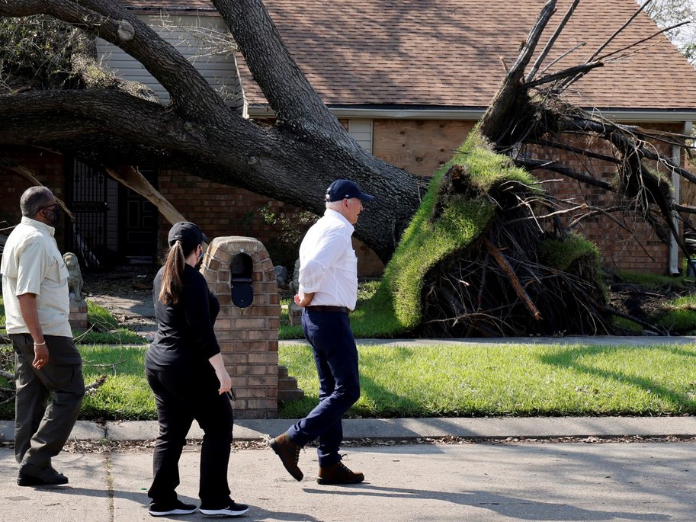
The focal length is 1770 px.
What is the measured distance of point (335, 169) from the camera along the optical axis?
2422 centimetres

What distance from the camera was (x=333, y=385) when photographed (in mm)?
11250

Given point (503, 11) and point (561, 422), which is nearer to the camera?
point (561, 422)

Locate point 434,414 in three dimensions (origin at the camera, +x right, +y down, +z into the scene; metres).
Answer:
(0.69, 1.21, 14.06)

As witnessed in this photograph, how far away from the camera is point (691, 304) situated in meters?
24.9

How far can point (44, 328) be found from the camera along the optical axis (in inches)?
421

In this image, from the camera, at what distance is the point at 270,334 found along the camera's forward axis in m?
13.5

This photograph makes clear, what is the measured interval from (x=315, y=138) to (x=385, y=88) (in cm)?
890

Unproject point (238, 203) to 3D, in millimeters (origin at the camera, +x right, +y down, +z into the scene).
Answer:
(-2058, -1079, 33464)

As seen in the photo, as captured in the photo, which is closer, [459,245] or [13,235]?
[13,235]

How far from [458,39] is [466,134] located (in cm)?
418

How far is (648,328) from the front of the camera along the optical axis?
881 inches

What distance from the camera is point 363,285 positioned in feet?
95.6

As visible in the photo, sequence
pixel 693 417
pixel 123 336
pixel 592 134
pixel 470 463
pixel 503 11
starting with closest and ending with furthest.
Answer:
1. pixel 470 463
2. pixel 693 417
3. pixel 123 336
4. pixel 592 134
5. pixel 503 11

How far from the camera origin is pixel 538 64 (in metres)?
22.6

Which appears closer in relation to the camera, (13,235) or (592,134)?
(13,235)

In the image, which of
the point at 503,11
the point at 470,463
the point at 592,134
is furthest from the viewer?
the point at 503,11

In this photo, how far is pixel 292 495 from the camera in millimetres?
10577

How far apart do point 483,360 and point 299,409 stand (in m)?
3.51

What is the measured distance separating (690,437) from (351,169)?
11.3 m

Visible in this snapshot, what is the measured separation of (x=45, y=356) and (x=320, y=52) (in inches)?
980

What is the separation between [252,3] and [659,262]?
515 inches

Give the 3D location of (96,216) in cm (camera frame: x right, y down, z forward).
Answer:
(-553, -99, 3896)
